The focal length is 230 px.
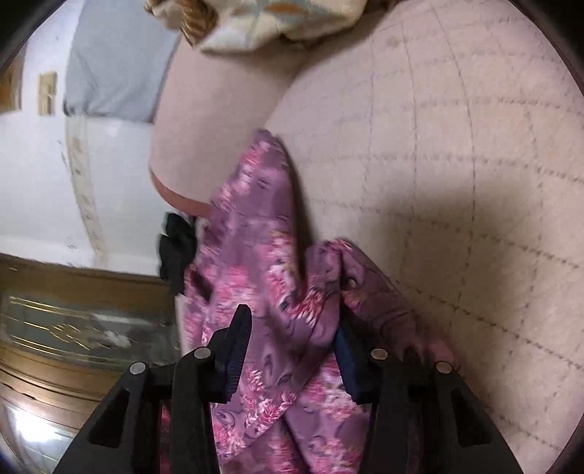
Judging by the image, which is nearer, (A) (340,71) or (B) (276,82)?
(A) (340,71)

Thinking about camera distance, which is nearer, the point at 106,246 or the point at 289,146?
the point at 289,146

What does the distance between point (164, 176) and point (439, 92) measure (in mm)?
504

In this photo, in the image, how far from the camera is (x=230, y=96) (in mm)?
275

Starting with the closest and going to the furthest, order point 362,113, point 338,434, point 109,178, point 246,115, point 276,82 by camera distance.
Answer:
1. point 338,434
2. point 362,113
3. point 276,82
4. point 246,115
5. point 109,178

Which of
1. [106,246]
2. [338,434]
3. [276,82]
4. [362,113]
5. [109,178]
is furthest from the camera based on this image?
[106,246]

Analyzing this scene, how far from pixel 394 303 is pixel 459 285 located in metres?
0.03

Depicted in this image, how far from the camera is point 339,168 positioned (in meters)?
0.15

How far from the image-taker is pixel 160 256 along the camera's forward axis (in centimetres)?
59.4

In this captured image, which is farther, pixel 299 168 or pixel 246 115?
pixel 246 115

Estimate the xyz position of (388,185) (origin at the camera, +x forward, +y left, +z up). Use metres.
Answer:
(0.113, -0.056, 0.036)

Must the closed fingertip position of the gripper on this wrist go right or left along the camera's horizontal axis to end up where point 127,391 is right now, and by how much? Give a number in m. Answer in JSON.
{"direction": "left", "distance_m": 0.051}

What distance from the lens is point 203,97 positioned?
0.907 feet

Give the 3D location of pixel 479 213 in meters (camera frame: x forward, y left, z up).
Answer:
(0.069, -0.082, 0.016)

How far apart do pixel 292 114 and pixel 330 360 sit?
252 mm

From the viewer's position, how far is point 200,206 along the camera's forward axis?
47.6 cm

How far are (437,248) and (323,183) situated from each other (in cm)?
10.2

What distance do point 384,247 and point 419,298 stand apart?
0.110ft

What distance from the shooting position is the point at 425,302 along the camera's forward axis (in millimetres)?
91

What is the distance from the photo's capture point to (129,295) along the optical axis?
3.345 feet

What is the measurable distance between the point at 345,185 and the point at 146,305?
4.240 ft

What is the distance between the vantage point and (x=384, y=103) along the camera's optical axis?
0.379 feet

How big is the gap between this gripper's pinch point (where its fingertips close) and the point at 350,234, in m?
0.06

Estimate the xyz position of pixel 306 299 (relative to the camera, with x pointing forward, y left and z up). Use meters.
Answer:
(0.109, -0.009, -0.025)

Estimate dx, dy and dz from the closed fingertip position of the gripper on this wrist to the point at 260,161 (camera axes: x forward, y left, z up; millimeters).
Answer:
(83, 29, 125)

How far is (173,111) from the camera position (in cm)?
31.1

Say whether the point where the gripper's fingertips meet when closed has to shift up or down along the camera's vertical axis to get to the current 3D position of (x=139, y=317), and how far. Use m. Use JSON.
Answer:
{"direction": "down", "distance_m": 0.339}
